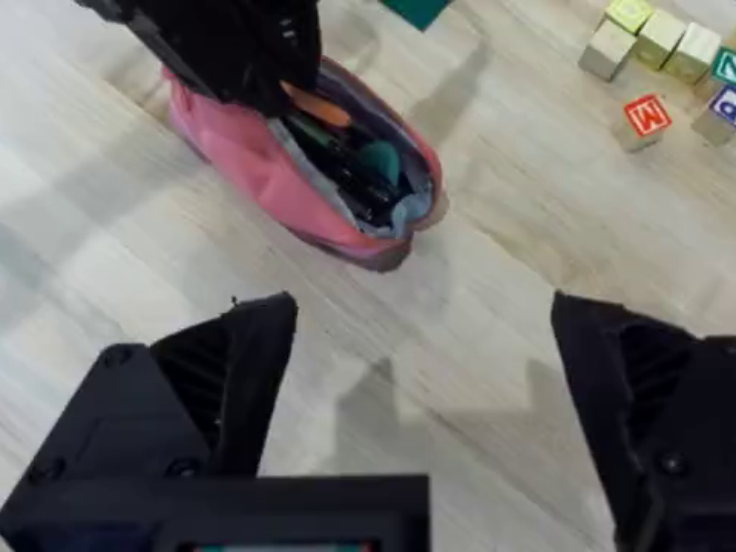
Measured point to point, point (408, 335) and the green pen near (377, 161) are 5.2 in apart.
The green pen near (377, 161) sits 16.4 in from the camera.
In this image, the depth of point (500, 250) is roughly 17.0 in.
